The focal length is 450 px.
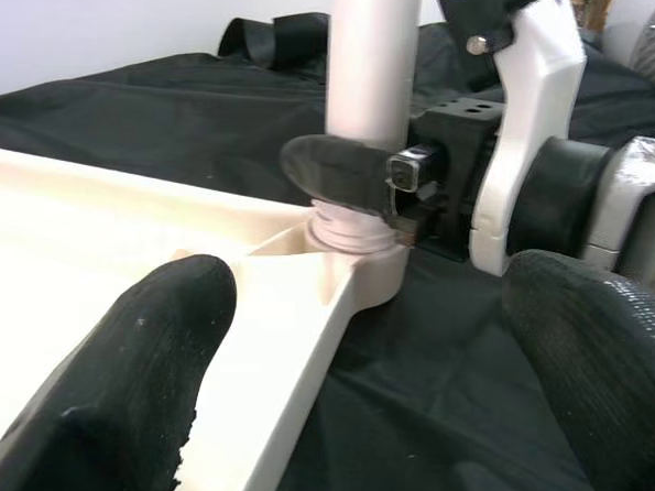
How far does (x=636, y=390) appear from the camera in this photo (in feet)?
0.202

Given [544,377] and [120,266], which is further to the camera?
[120,266]

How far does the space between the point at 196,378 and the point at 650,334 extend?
0.240 ft

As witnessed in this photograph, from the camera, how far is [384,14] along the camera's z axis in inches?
6.21

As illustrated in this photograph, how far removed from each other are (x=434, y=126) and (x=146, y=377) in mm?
130

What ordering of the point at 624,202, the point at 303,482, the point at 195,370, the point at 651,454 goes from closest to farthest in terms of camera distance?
the point at 651,454
the point at 195,370
the point at 624,202
the point at 303,482

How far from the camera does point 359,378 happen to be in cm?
20.9

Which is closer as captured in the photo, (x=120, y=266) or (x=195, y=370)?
(x=195, y=370)

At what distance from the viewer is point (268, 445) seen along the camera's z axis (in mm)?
146

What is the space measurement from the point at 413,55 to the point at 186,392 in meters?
0.147

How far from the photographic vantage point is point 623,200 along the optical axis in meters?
0.122

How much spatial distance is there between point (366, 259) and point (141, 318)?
5.78 inches

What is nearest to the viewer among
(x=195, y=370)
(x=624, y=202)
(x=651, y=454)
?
(x=651, y=454)

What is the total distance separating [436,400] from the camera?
0.646ft

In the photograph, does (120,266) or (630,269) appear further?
(120,266)

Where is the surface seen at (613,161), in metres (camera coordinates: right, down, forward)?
(0.083, -0.025, 0.129)

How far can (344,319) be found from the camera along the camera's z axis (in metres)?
0.209

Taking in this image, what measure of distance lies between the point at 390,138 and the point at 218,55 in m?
0.582

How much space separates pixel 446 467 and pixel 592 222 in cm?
10.7

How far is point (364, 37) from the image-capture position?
6.38 inches

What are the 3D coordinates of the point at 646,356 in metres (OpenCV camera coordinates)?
(0.044, 0.015, 0.061)

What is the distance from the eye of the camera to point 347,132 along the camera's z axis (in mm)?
178

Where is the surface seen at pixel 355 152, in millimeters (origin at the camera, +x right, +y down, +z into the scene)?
(10, -35, 170)
